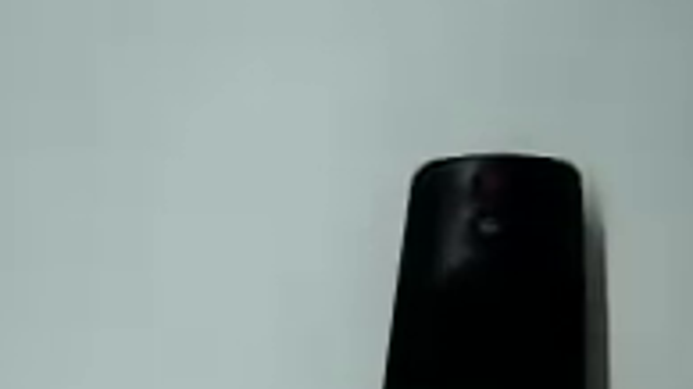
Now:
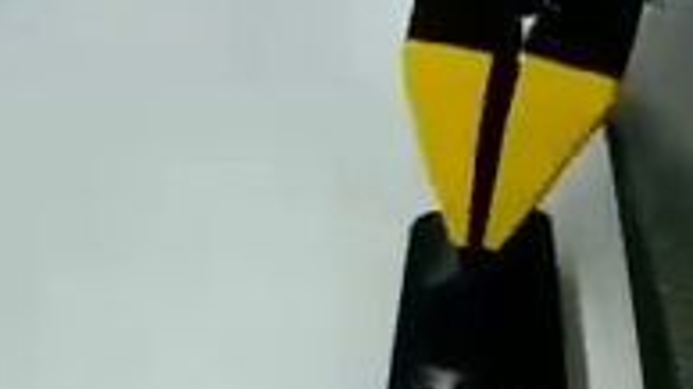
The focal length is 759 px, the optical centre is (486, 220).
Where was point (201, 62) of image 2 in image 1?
out of view
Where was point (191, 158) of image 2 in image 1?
[243, 40]
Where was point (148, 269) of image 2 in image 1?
[206, 199]
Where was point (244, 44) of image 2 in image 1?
out of view
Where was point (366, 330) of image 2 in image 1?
hidden
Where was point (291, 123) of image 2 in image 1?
out of view
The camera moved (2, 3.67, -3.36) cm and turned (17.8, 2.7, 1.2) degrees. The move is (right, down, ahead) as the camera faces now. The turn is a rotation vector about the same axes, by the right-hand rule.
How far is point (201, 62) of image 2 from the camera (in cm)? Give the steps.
In image 1: out of view, so can't triangulate
Depth by eye ~ 31.0 cm
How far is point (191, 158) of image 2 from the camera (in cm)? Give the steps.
In image 1: (243, 40)
Lens distortion: too large to triangulate
Depth by eye ~ 24.9 cm
